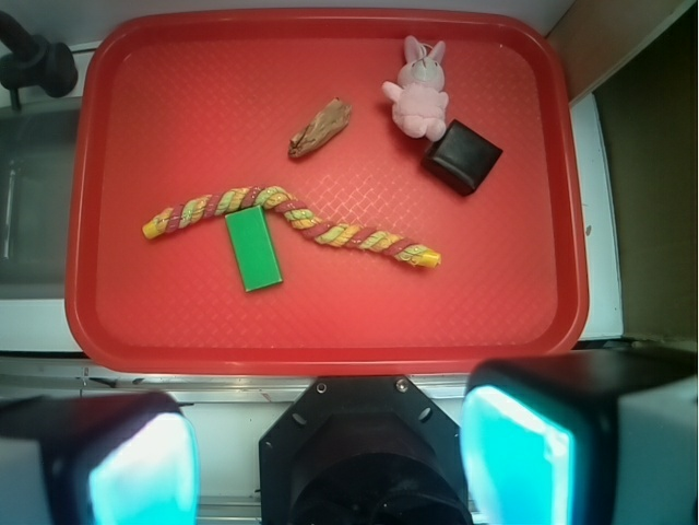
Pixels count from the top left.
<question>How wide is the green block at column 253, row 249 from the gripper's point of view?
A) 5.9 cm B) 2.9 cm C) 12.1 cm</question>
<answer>B</answer>
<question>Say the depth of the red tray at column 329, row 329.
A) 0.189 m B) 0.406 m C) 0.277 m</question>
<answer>C</answer>
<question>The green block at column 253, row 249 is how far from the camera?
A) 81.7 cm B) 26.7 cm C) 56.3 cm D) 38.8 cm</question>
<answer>B</answer>
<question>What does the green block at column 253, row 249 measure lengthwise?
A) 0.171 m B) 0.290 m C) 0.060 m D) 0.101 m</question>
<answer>C</answer>
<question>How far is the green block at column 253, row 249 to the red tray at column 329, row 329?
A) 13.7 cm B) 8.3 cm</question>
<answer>B</answer>
